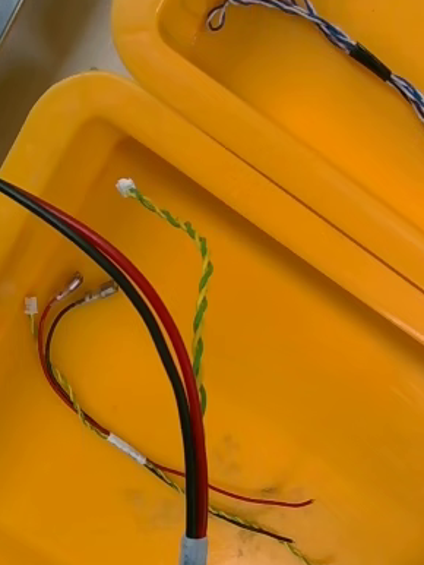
Between the spot at pixel (375, 255) and the spot at pixel (334, 18), the object deeper in the scene is the spot at pixel (334, 18).
As for the spot at pixel (142, 180) and the spot at pixel (361, 227), the farther away is the spot at pixel (142, 180).
The spot at pixel (201, 152) lies at roughly 202mm from the camera.
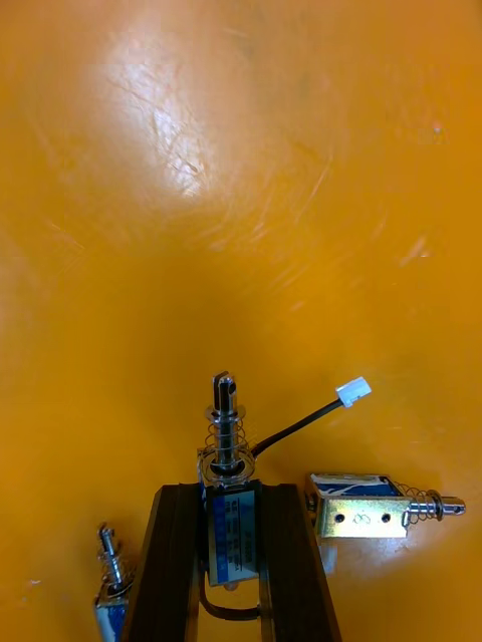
As for the spot at pixel (50, 75) and the white plug at (354, 391), the farther away is the white plug at (354, 391).
The spot at pixel (274, 159) lies at roughly 118mm from the camera.
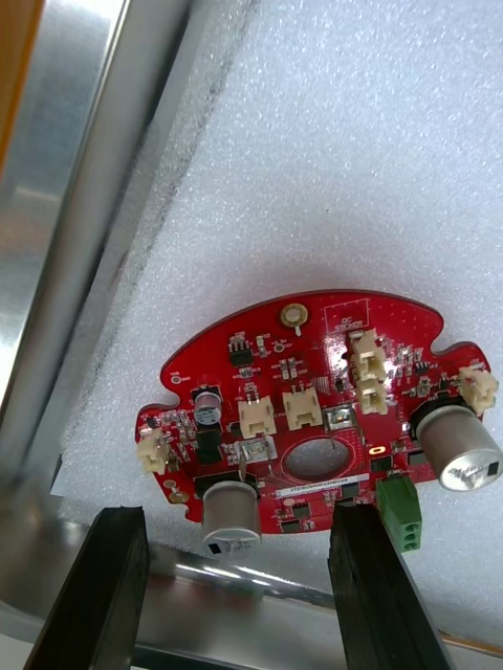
As for the metal tray at (63, 210) and the circuit board at (315, 440), the farther away is the circuit board.
The spot at pixel (457, 638) lies at roughly 166mm from the camera.
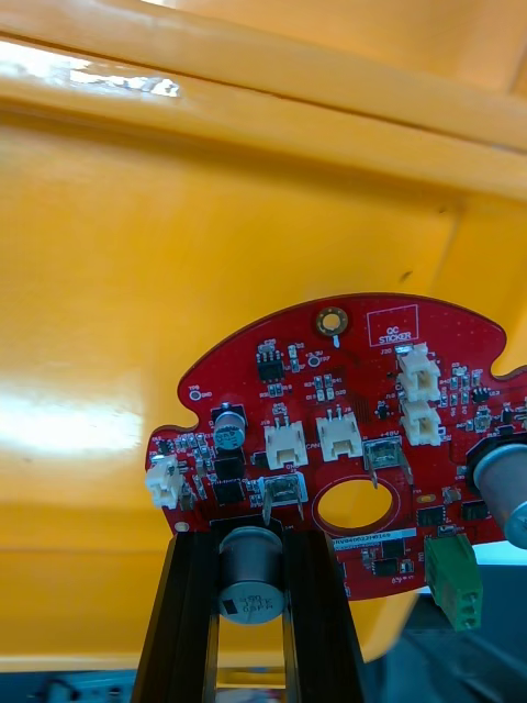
As for the spot at pixel (444, 237) and the spot at pixel (294, 145), the farther away is the spot at pixel (444, 237).
The spot at pixel (146, 355) lies at roughly 236mm from the camera.
